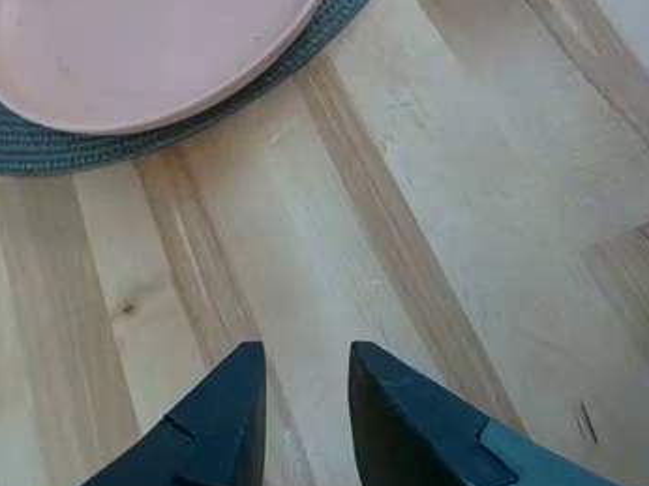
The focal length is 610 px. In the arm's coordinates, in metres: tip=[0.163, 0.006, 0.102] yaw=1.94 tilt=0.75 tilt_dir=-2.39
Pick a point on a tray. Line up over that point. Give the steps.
Tray: pixel (149, 30)
Going straight down, the gripper lands at: (400, 426)
Gap right in the picture ≈ -0.103 m
Gap up in the picture ≈ 0.181 m
Picture right, in the arm's axes = (cos(yaw), sin(yaw)) = (cos(1.94), sin(1.94)) = (-0.361, 0.933)
Picture up, in the arm's axes = (-sin(yaw), cos(yaw)) = (-0.933, -0.361)
Move = gap right × picture right + gap up × picture up = -0.103 × (-0.361, 0.933) + 0.181 × (-0.933, -0.361) = (-0.132, -0.161) m
New position = tip + move = (0.163, 0.006) + (-0.132, -0.161) = (0.031, -0.155) m
Distance to move = √((-0.132)² + (-0.161)²) = 0.208 m
Lined up before the move (within 0.02 m)? 0.208 ≥ 0.02, so no
